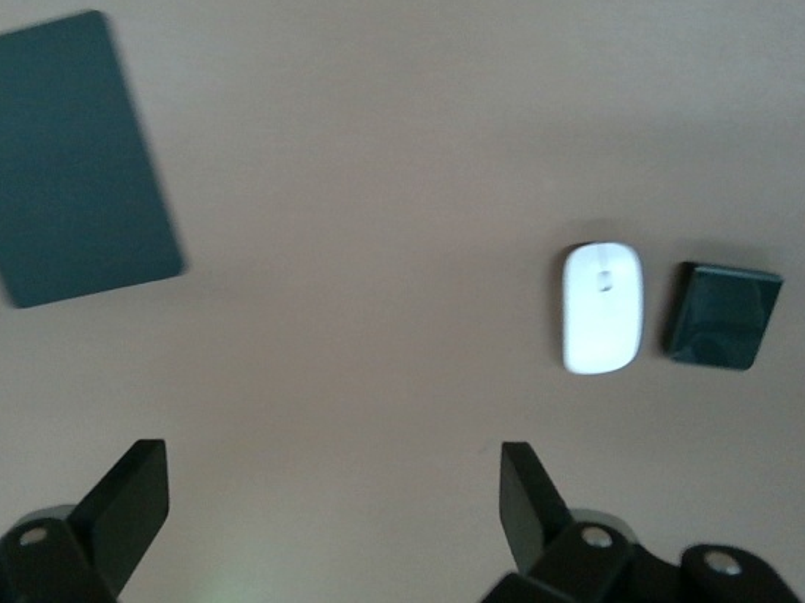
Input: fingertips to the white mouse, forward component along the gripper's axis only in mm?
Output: 271
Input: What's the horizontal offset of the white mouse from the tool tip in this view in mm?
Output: 189 to the right
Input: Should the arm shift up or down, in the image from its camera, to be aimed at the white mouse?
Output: up
